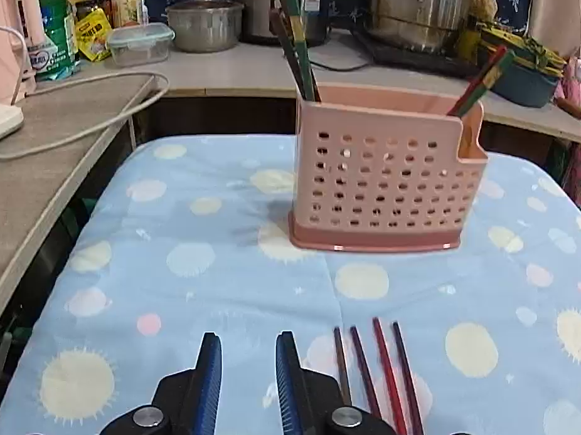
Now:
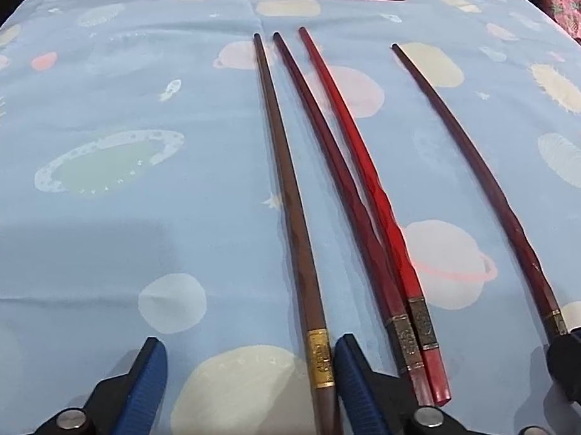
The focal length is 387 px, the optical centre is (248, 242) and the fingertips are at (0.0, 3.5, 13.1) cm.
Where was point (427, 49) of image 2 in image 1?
[473, 330]
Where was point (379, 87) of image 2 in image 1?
[429, 390]
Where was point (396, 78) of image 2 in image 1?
[444, 376]
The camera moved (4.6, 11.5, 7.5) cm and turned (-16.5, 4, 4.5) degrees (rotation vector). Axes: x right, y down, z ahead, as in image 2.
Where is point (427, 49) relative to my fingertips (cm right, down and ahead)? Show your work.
In image 1: (473, 330)
Lens distortion: too large to triangulate
Depth ≈ 23.5 cm
Right of the camera ≈ 13.1 cm
Down from the camera ≈ -14.1 cm
Offset = (right, down, depth) - fingertips = (13.1, -14.1, 23.5) - (0.0, 3.5, 13.1) = (13.1, -17.6, 10.4) cm
If I closed now, would that point be between the fingertips? no
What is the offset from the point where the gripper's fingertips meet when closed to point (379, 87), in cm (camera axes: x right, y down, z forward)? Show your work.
In image 1: (429, 390)
Lens distortion: too large to triangulate
Depth ≈ 20.5 cm
Right of the camera ≈ 7.8 cm
Down from the camera ≈ -9.1 cm
Offset = (right, down, depth) - fingertips = (7.8, -9.1, 20.5) - (0.0, 3.5, 13.1) = (7.8, -12.6, 7.4) cm
If I closed now, would that point be between the fingertips? no
